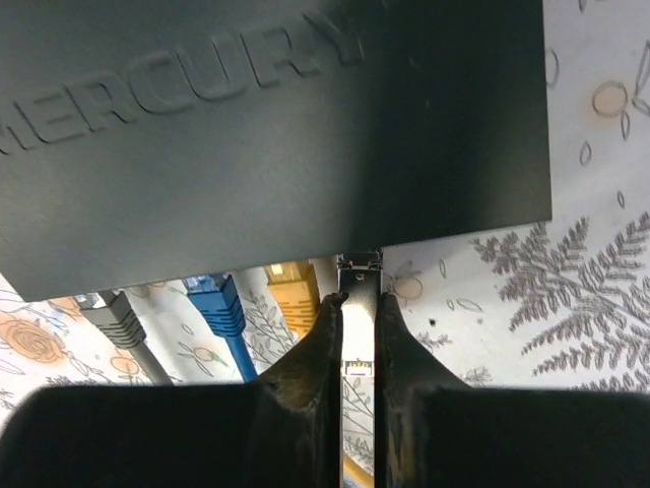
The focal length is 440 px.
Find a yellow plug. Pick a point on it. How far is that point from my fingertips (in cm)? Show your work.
Where the fingertips would meet: at (360, 303), depth ≈ 14.9 cm
Yellow plug: at (294, 290), depth ≈ 13.6 cm
Forward = object depth - fingertip depth = 13.6 - 14.9 = -1.3 cm
Right of the fingertips ≈ -2.0 cm
Down from the fingertips ≈ -0.6 cm
Straight-line distance = √(forward² + right² + down²) = √((-1.3)² + (-2.0)² + (-0.6)²) = 2.5 cm
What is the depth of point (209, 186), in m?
0.108
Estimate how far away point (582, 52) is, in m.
0.103
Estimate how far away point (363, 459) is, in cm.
10.7
